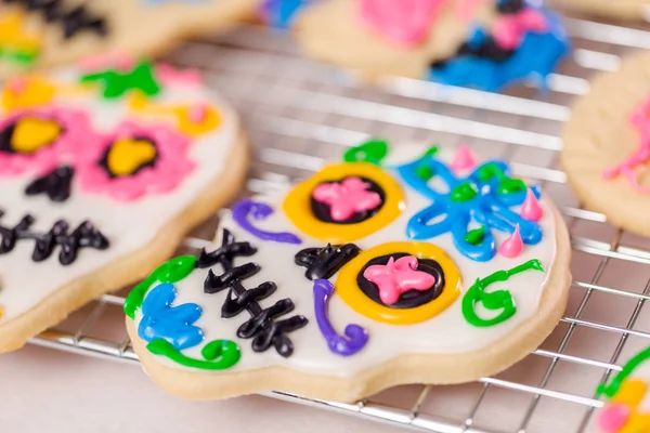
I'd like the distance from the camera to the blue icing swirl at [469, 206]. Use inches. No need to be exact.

about 13 inches

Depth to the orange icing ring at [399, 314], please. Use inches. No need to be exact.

about 12 inches

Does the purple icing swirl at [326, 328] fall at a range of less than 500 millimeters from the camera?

yes

